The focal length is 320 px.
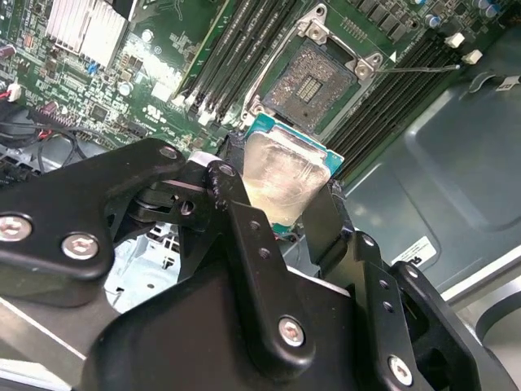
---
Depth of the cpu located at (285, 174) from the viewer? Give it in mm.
145 mm

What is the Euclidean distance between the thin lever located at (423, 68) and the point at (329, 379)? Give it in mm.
247 mm

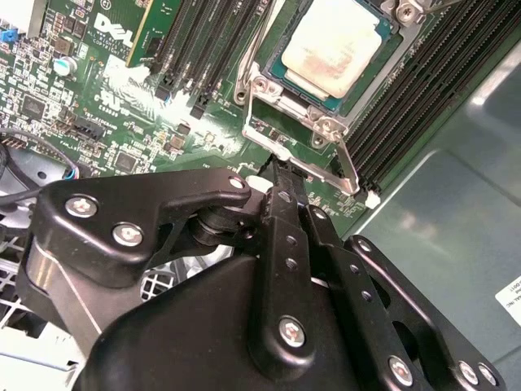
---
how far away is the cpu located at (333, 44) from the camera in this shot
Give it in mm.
168 mm

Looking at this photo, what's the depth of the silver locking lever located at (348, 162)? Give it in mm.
198 mm

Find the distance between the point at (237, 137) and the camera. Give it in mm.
202 mm

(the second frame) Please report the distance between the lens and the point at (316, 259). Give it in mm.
106 mm

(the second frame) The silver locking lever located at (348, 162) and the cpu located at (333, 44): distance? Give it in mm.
68 mm

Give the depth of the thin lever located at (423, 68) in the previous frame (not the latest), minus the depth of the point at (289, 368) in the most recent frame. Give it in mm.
185 mm

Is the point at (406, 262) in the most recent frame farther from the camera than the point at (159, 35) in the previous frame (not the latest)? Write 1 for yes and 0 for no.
0

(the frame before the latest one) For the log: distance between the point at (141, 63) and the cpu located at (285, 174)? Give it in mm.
167 mm

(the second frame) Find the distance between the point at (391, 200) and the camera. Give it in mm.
219 mm

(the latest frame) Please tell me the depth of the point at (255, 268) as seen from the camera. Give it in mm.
83 mm

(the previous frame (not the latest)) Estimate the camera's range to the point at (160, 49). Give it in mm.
237 mm

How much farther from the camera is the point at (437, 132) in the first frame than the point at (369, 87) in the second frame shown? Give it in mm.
62 mm

